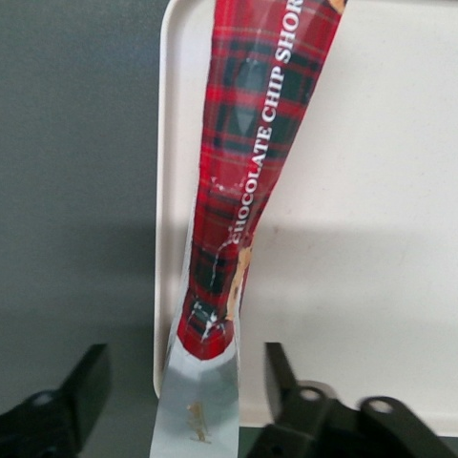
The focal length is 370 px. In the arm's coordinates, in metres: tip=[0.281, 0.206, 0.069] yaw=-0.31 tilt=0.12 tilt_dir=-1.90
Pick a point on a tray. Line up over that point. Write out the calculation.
Tray: at (399, 190)
Going straight down, the gripper lands at: (183, 352)
Gap right in the image ≈ 0.121 m
Gap up in the image ≈ 0.059 m
Image right, in the arm's axes = (cos(yaw), sin(yaw)) = (cos(-0.31), sin(-0.31)) = (0.952, -0.305)
Image up, in the arm's axes = (-sin(yaw), cos(yaw)) = (0.305, 0.952)
Move = gap right × image right + gap up × image up = 0.121 × (0.952, -0.305) + 0.059 × (0.305, 0.952) = (0.133, 0.019) m
New position = tip + move = (0.281, 0.206) + (0.133, 0.019) = (0.414, 0.225) m
Distance to move = √(0.133² + 0.019²) = 0.134 m
Lined up to begin with (within 0.02 m)? 0.134 ≥ 0.02, so no
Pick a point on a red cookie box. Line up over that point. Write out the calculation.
Red cookie box: at (252, 171)
Going straight down, the gripper lands at: (183, 352)
Gap right in the image ≈ 0.026 m
Gap up in the image ≈ 0.082 m
Image right, in the arm's axes = (cos(yaw), sin(yaw)) = (cos(-0.31), sin(-0.31)) = (0.952, -0.305)
Image up, in the arm's axes = (-sin(yaw), cos(yaw)) = (0.305, 0.952)
Move = gap right × image right + gap up × image up = 0.026 × (0.952, -0.305) + 0.082 × (0.305, 0.952) = (0.050, 0.070) m
New position = tip + move = (0.281, 0.206) + (0.050, 0.070) = (0.331, 0.276) m
Distance to move = √(0.050² + 0.070²) = 0.086 m
Lined up to begin with (within 0.02 m)? 0.086 ≥ 0.02, so no
